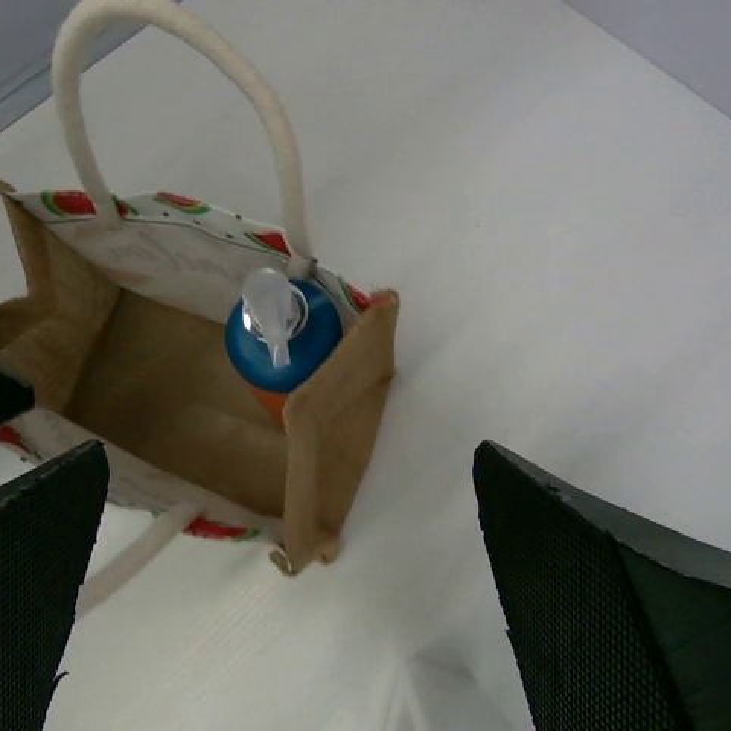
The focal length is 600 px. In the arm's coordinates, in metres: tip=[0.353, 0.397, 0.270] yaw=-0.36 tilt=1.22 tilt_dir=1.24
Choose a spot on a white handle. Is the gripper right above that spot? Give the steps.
White handle: at (67, 46)
Spot straight below the gripper: (313, 512)
Offset right in the picture: about -0.082 m
Offset up in the picture: about 0.154 m
Picture right, in the arm's axes = (cos(yaw), sin(yaw)) = (cos(-0.36), sin(-0.36)) = (0.936, -0.352)
Picture up, in the arm's axes = (-sin(yaw), cos(yaw)) = (0.352, 0.936)
Move = offset right * picture right + offset up * picture up = -0.082 * (0.936, -0.352) + 0.154 * (0.352, 0.936) = (-0.023, 0.173) m
New position = tip + move = (0.353, 0.397) + (-0.023, 0.173) = (0.330, 0.570) m
Distance to move = sqrt((-0.023)^2 + 0.173^2) = 0.175 m
Lined up (within 0.02 m)? 0.175 >= 0.02, so no
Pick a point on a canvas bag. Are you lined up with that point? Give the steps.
Canvas bag: at (114, 335)
Spot straight below the gripper: (313, 512)
Offset right in the picture: about -0.149 m
Offset up in the picture: about 0.140 m
Picture right, in the arm's axes = (cos(yaw), sin(yaw)) = (cos(-0.36), sin(-0.36)) = (0.936, -0.352)
Picture up, in the arm's axes = (-sin(yaw), cos(yaw)) = (0.352, 0.936)
Move = offset right * picture right + offset up * picture up = -0.149 * (0.936, -0.352) + 0.140 * (0.352, 0.936) = (-0.090, 0.183) m
New position = tip + move = (0.353, 0.397) + (-0.090, 0.183) = (0.263, 0.580) m
Distance to move = sqrt((-0.090)^2 + 0.183^2) = 0.204 m
Lined up (within 0.02 m)? 0.204 >= 0.02, so no
